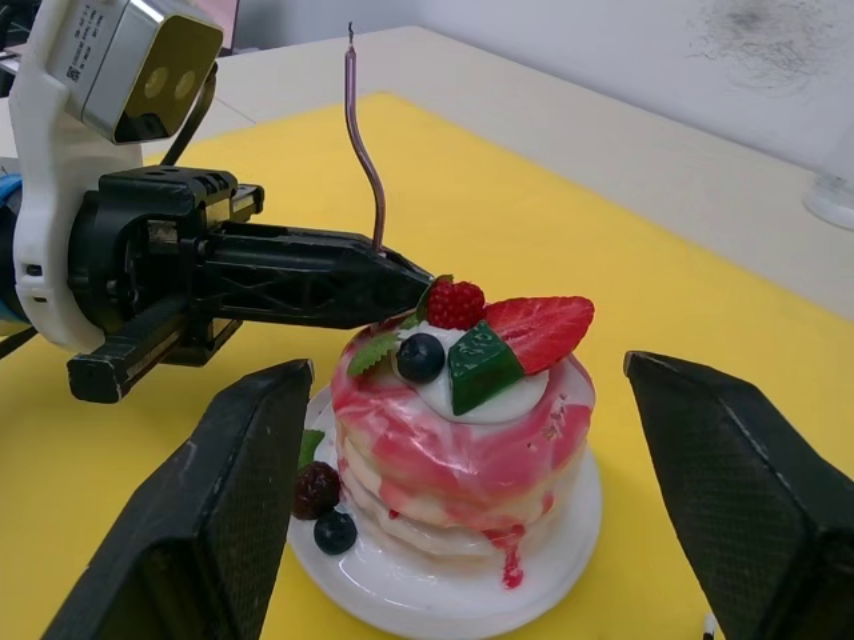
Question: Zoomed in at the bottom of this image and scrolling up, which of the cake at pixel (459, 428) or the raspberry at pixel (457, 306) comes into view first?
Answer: the cake

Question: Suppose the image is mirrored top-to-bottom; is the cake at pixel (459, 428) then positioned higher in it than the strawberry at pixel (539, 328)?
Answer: yes

